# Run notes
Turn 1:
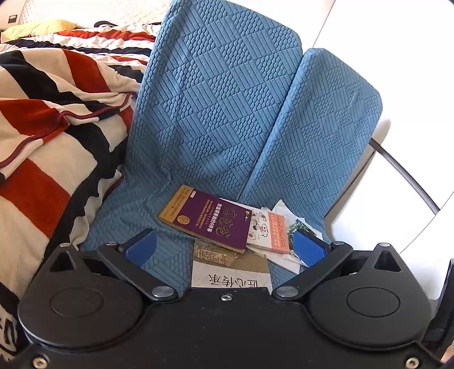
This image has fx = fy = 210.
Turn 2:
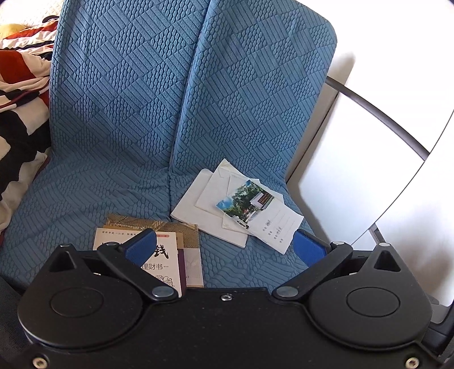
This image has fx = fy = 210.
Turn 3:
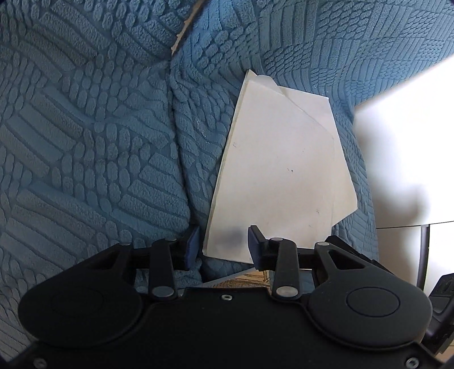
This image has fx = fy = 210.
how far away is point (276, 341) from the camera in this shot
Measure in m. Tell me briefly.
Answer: The z-distance from the camera to point (276, 341) is 0.040m.
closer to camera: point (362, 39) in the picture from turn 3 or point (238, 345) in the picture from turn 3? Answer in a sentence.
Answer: Comparing how far point (362, 39) in the picture from turn 3 and point (238, 345) in the picture from turn 3 are from the camera, the nearer is point (238, 345) in the picture from turn 3.
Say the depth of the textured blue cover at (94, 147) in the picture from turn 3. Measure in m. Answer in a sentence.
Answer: In camera coordinates, the textured blue cover at (94, 147) in the picture from turn 3 has a depth of 0.114m.
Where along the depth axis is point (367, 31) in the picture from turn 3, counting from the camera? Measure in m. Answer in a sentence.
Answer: By my estimate, point (367, 31) in the picture from turn 3 is 0.148m from the camera.
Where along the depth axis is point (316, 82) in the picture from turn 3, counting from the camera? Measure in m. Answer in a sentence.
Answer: Measured from the camera, point (316, 82) in the picture from turn 3 is 0.253m away.
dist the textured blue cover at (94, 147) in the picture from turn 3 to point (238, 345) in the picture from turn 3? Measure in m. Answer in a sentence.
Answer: Taking depth into account, the textured blue cover at (94, 147) in the picture from turn 3 and point (238, 345) in the picture from turn 3 are 0.130m apart.
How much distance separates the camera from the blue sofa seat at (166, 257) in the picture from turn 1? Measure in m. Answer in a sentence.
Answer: In camera coordinates, the blue sofa seat at (166, 257) in the picture from turn 1 has a depth of 0.427m.
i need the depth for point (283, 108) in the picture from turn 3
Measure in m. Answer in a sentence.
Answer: The distance between the lens and point (283, 108) in the picture from turn 3 is 0.216m.
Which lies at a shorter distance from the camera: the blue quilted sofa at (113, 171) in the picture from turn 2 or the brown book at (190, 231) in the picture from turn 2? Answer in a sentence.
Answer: Of the blue quilted sofa at (113, 171) in the picture from turn 2 and the brown book at (190, 231) in the picture from turn 2, the shallower in depth is the brown book.
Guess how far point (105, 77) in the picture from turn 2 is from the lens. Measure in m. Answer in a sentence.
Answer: Looking through the camera, point (105, 77) in the picture from turn 2 is about 0.401m away.
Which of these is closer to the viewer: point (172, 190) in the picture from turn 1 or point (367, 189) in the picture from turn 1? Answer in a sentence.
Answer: Looking at point (172, 190) in the picture from turn 1 and point (367, 189) in the picture from turn 1, the camera sits closer to point (172, 190) in the picture from turn 1.
